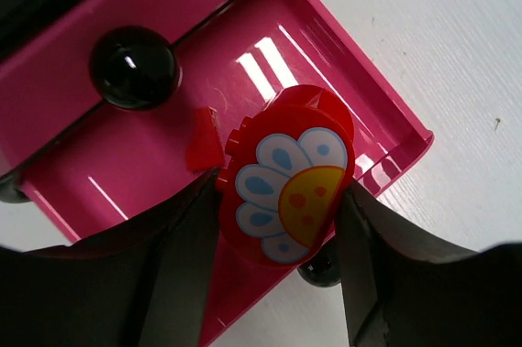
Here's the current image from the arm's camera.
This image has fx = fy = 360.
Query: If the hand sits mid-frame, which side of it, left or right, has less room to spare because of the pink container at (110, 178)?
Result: left
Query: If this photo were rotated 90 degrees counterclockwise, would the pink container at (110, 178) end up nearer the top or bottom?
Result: bottom
